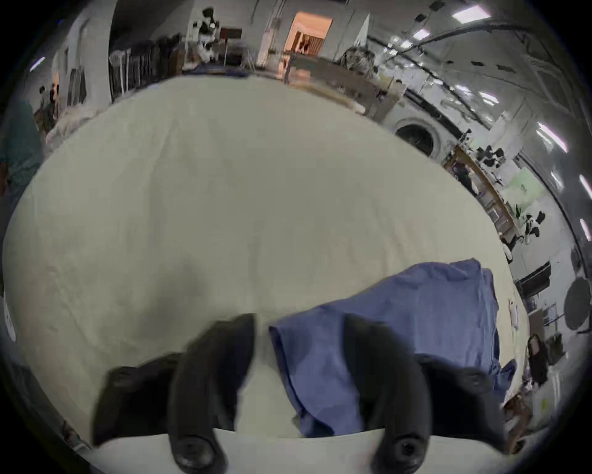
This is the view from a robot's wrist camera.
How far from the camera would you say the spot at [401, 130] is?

Estimated at 99.5 centimetres.

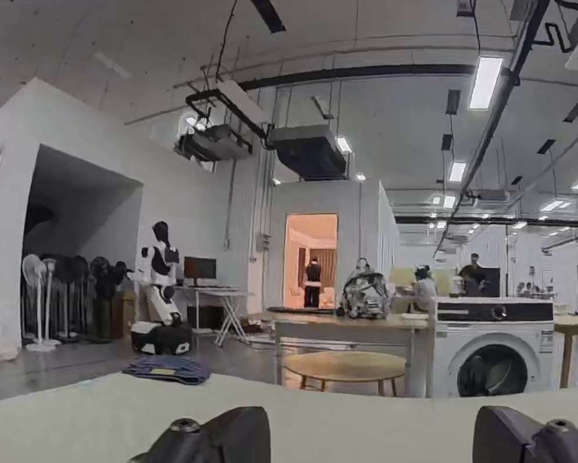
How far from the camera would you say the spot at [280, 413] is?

Estimated at 76.7 centimetres.

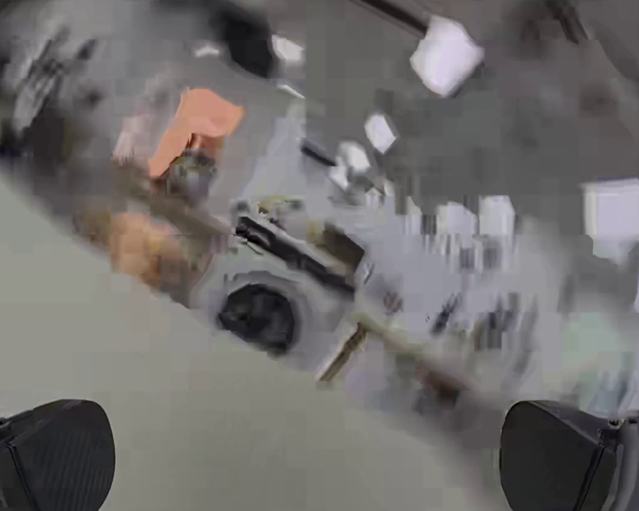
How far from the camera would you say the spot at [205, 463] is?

Estimated at 41.8 centimetres.

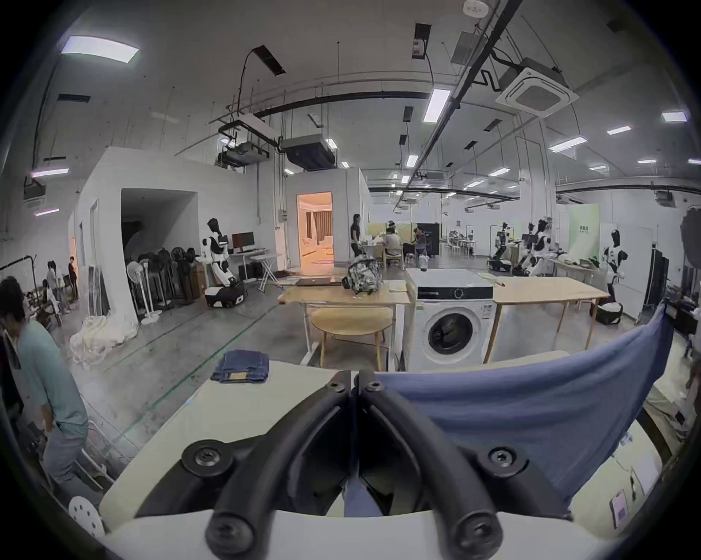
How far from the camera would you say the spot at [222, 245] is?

Estimated at 310.3 centimetres.

